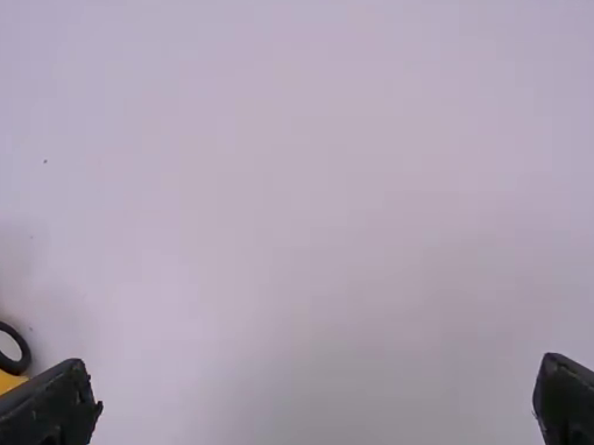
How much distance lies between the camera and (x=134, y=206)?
0.232 meters

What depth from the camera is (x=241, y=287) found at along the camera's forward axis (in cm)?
22.0

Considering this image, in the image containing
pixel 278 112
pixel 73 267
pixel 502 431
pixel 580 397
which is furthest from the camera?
pixel 278 112

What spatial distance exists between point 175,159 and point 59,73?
8.5 cm

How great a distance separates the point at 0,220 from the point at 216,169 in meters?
0.109

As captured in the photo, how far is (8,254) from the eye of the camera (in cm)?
22.5

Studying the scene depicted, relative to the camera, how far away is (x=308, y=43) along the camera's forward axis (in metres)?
0.258

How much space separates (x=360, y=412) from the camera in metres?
0.204

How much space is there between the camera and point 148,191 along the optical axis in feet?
0.767

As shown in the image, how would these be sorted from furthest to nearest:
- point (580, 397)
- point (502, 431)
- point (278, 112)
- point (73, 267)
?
point (278, 112) → point (73, 267) → point (502, 431) → point (580, 397)

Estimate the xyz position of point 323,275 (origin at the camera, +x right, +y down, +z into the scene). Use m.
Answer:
(0.013, 0.026, 0.221)

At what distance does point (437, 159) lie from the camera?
0.781 ft

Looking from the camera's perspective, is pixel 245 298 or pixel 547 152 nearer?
pixel 245 298

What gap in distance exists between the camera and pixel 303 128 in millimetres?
243

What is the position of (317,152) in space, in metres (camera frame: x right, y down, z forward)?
(0.011, -0.037, 0.239)

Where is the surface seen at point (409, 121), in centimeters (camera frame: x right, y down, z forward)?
(6.1, -5.4, 24.4)

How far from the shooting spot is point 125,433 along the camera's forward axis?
0.203 m

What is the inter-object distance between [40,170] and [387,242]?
7.13 inches

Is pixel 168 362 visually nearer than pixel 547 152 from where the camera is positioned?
Yes

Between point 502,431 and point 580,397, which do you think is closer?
point 580,397

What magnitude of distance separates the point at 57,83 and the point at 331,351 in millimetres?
204

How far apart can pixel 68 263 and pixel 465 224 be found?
19.7 cm

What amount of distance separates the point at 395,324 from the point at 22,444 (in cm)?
16.7
